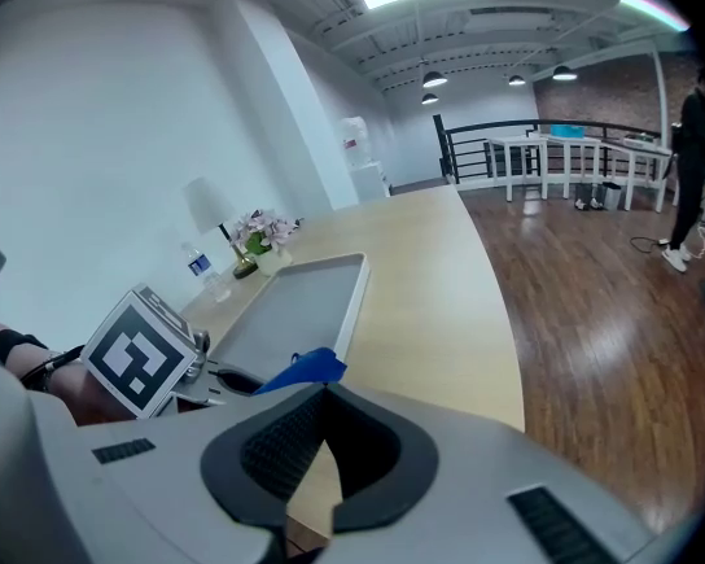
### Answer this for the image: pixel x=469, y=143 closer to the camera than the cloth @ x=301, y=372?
no

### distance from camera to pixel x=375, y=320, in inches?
12 inches

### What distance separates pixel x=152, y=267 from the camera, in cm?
55 centimetres

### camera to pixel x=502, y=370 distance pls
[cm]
18 centimetres

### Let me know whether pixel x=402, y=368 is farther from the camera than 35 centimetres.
no

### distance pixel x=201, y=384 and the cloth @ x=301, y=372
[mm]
94 millimetres

